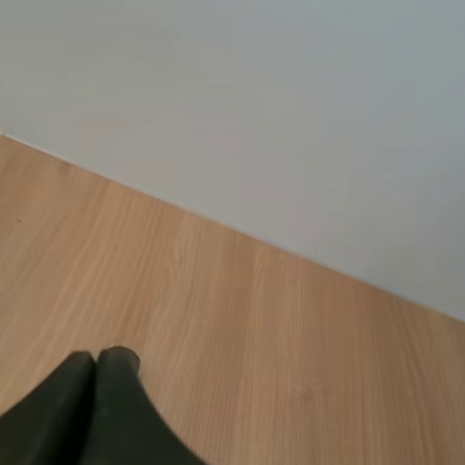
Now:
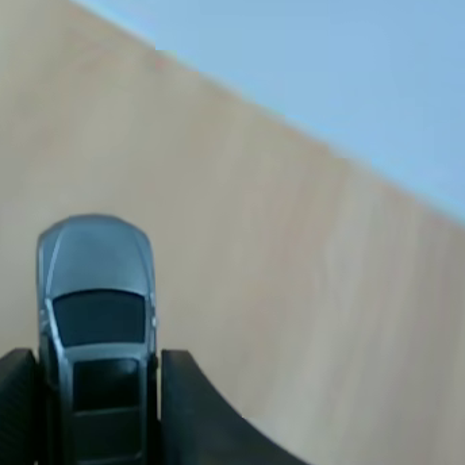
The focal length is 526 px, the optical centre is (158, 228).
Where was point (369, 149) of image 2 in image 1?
[183, 194]
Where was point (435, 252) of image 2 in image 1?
[230, 244]
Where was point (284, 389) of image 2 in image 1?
[154, 309]
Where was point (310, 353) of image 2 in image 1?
[166, 292]
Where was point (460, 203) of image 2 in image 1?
[236, 216]
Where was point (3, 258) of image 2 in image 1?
out of view
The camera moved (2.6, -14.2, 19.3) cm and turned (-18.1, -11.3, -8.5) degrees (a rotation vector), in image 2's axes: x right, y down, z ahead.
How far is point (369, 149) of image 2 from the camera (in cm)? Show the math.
Match in image 1: (183, 194)
Lens distortion: small
Without the rotation = (183, 194) rotated by (18.1, 11.3, 8.5) degrees = (314, 27)
Disparity in y = 27 - 149 = -122 px
Pixels from centre = 27 - 228 = -201 px
Depth = (focal length * move down - pixels from centre * move ahead) / disparity = (526 * (-14.2) - (-201) * 19.3) / (-122) = (-7469.2 - (-3879.3)) / (-122) = -3589.9 / (-122) = 29.4 cm
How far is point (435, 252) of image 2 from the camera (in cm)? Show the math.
Match in image 1: (230, 244)
Lens distortion: small
Without the rotation = (230, 244) rotated by (18.1, 11.3, 8.5) degrees = (355, 90)
Disparity in y = 90 - 252 = -162 px
Pixels from centre = 90 - 228 = -138 px
Depth = (focal length * move down - pixels from centre * move ahead) / disparity = (526 * (-14.2) - (-138) * 19.3) / (-162) = (-7469.2 - (-2663.4)) / (-162) = -4805.8 / (-162) = 29.7 cm
